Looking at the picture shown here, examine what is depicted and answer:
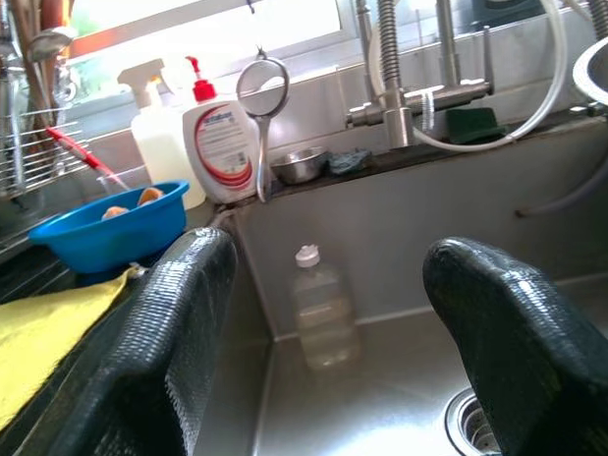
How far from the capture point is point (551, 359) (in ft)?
0.19

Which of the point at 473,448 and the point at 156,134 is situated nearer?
the point at 473,448

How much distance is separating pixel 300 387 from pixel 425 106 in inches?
15.00

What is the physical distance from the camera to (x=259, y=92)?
52.6 cm

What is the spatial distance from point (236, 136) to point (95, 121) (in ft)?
0.82

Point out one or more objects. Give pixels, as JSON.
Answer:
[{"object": "clear plastic bottle", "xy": [324, 315]}]

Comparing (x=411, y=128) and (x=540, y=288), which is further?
(x=411, y=128)

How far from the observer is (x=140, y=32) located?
54.7 centimetres

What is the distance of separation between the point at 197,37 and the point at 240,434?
1.685 feet

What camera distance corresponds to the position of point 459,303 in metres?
0.09

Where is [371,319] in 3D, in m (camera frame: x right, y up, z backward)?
(0.101, -0.136, -0.583)

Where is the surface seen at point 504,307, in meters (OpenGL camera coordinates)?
(0.035, -0.014, -0.069)

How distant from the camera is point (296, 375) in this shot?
1.728ft

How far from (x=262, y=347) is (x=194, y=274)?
0.50 m

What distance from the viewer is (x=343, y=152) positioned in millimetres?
546

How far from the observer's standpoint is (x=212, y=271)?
0.273 ft

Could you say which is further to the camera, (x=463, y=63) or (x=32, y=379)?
(x=463, y=63)

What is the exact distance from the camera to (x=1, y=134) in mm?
430
